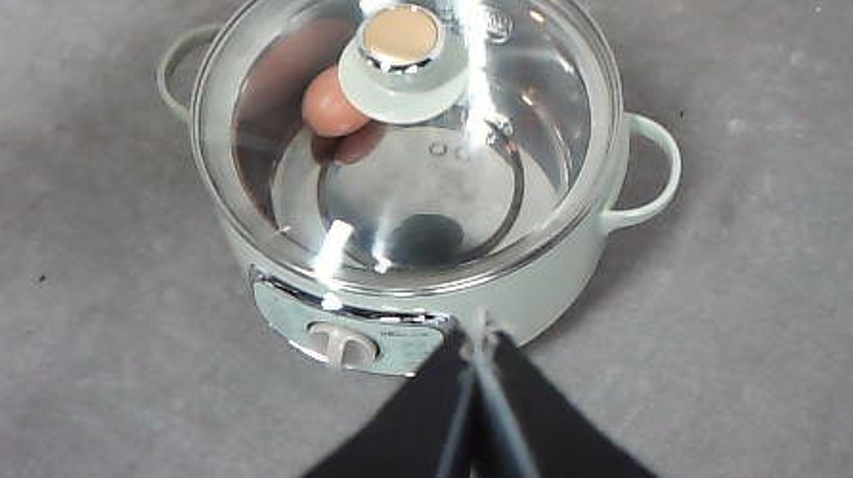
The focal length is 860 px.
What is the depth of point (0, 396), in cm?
53.0
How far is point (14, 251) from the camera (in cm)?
58.2
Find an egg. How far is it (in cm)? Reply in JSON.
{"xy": [328, 111], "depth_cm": 54.9}
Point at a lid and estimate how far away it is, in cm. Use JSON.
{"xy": [452, 83], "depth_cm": 44.9}
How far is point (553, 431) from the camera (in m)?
0.10
